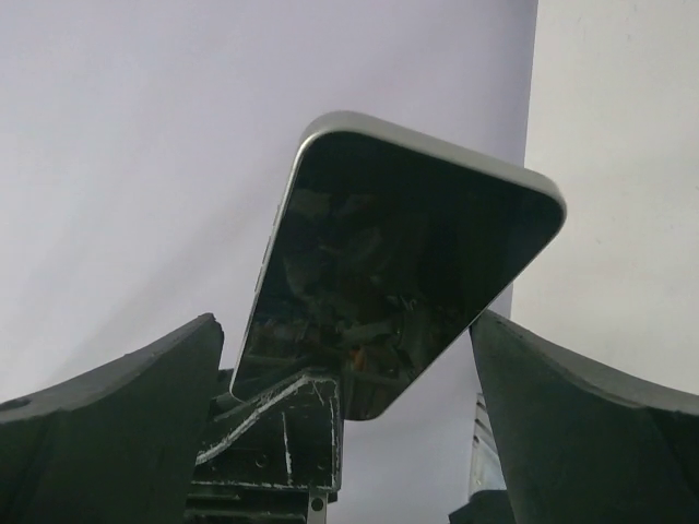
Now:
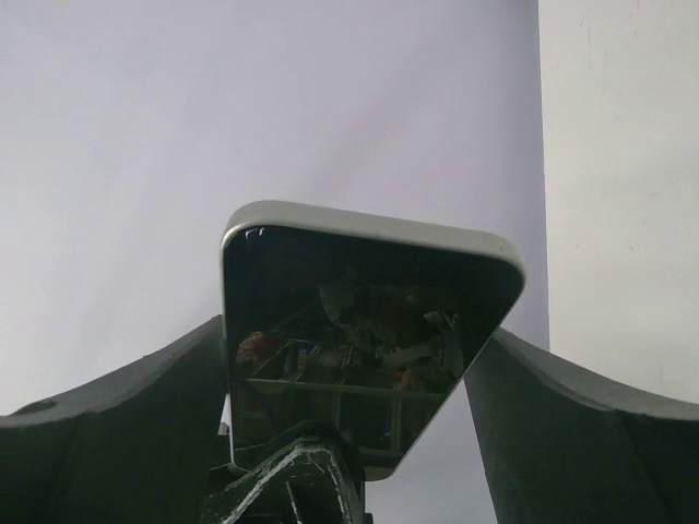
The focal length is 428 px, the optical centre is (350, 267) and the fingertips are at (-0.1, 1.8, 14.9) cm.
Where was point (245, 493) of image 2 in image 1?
[239, 422]
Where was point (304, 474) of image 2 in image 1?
[303, 405]
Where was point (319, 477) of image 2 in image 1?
[317, 409]
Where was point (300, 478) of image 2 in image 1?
[298, 409]
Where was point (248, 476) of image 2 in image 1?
[242, 407]
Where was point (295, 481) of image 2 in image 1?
[291, 413]
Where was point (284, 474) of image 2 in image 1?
[284, 403]
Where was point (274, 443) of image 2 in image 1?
[276, 375]
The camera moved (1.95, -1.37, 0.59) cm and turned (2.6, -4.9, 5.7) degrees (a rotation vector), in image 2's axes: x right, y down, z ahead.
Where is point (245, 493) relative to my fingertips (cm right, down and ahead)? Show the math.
Match in image 1: (239, 422)
Lens distortion: small
Without the rotation = (239, 422) rotated by (-2.6, 4.9, -5.7) degrees = (292, 450)
Disparity in x = 292 - 245 = 47 px
Pixels from centre = 292 - 350 = -58 px
Depth = (focal length × move right - pixels from centre × move ahead) / disparity = (428 × 1.95 - (-58) × 0.59) / 47 = (834.6 - (-34.22)) / 47 = 868.82 / 47 = 18.5 cm
Right of the camera = (x - centre x) × depth / focal length = (245 - 350) × 18.5 / 428 = -4.5 cm
Down from the camera = (y - centre y) × depth / focal length = (493 - 267) × 18.5 / 428 = 9.8 cm
Offset = (right, down, depth) - fingertips = (-4.5, 9.8, 18.5) - (-0.1, 1.8, 14.9) = (-4.4, 8.0, 3.6) cm
Would the fingertips close on that exact spot? no
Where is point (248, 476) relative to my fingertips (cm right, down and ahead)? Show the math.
Match in image 1: (242, 407)
Lens distortion: small
Without the rotation = (242, 407) rotated by (-2.6, 4.9, -5.7) degrees = (294, 435)
Disparity in x = 294 - 248 = 46 px
Pixels from centre = 294 - 350 = -56 px
Depth = (focal length × move right - pixels from centre × move ahead) / disparity = (428 × 1.95 - (-56) × 0.59) / 46 = (834.6 - (-33.04)) / 46 = 867.64 / 46 = 18.9 cm
Right of the camera = (x - centre x) × depth / focal length = (248 - 350) × 18.9 / 428 = -4.5 cm
Down from the camera = (y - centre y) × depth / focal length = (476 - 267) × 18.9 / 428 = 9.2 cm
Offset = (right, down, depth) - fingertips = (-4.5, 9.2, 18.9) - (-0.1, 1.8, 14.9) = (-4.4, 7.4, 4.0) cm
Would the fingertips close on that exact spot? no
